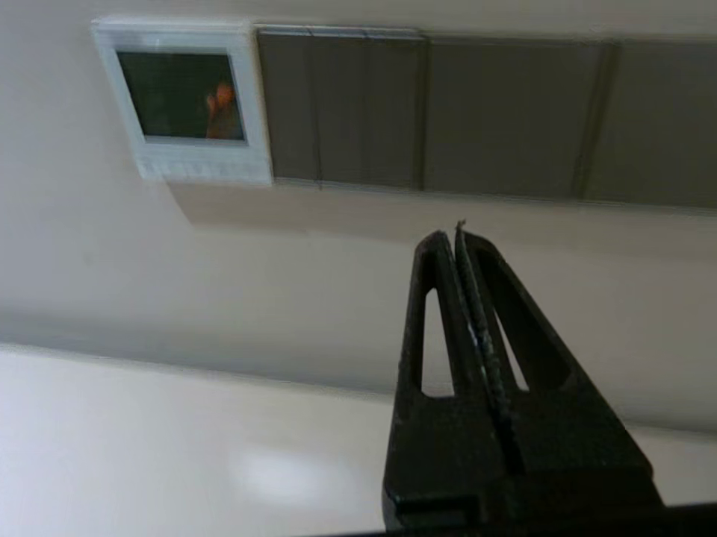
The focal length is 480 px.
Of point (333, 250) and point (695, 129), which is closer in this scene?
point (695, 129)

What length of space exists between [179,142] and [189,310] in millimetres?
155

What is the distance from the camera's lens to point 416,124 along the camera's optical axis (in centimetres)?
24.2

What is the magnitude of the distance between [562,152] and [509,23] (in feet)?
0.217

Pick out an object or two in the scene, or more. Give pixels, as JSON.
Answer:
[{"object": "wall", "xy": [453, 238]}]

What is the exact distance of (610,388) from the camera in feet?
1.117

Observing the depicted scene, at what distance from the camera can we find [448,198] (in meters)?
0.263

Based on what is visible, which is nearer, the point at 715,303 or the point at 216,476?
the point at 715,303

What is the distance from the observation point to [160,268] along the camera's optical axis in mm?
369

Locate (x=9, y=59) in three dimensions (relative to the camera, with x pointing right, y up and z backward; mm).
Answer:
(-201, 121, -289)

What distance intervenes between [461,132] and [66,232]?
0.300m

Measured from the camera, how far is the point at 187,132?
0.276 m

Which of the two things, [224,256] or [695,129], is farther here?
[224,256]

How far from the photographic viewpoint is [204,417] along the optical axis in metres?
0.383

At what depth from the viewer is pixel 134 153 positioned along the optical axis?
0.310 m

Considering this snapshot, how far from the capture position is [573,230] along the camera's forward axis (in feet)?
0.889

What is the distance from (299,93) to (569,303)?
0.682 feet

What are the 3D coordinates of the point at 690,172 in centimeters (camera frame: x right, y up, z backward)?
(16.4, 4.7, -22.5)
